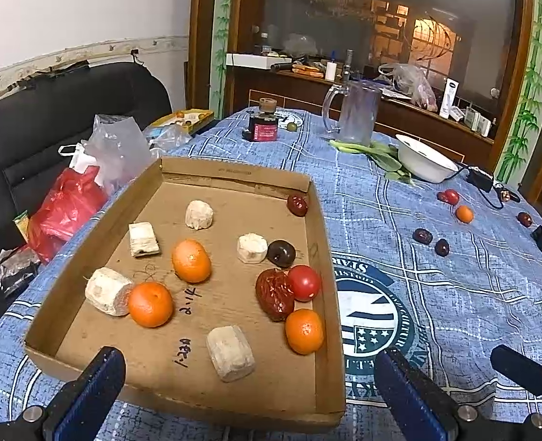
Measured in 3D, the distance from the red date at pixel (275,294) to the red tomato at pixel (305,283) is 1.2 inches.
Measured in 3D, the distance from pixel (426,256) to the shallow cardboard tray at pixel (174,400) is 12.8 inches.
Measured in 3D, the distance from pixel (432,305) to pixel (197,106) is 62.5 inches.
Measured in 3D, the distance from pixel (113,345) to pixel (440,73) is 55.2 inches.
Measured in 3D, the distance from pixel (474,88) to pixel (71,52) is 68.4 inches.
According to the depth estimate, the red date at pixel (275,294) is 8.7 inches from the camera.
